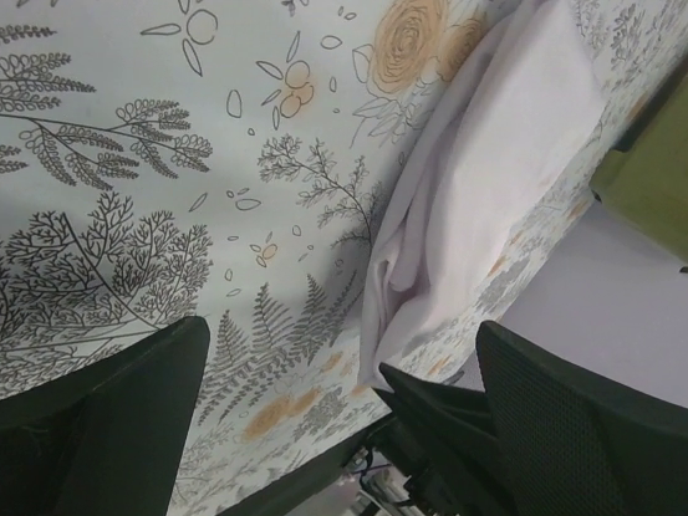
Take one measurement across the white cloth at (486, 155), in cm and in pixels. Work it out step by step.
True size: about 16.9 cm
Endpoints: (362, 329), (577, 30)
Size in the image = sqrt((577 - 362)^2 + (329 - 30)^2) = 368 px
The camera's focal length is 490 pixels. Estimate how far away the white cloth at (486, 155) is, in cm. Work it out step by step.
Distance from the camera = focal length * true size / size in the image = 490 * 16.9 / 368 = 22.5 cm
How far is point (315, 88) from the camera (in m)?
0.15
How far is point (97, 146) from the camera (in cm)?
11.2
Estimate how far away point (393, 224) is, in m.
0.23
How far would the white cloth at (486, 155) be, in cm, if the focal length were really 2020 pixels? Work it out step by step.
Distance from the camera = focal length * true size / size in the image = 2020 * 16.9 / 368 = 92.8 cm
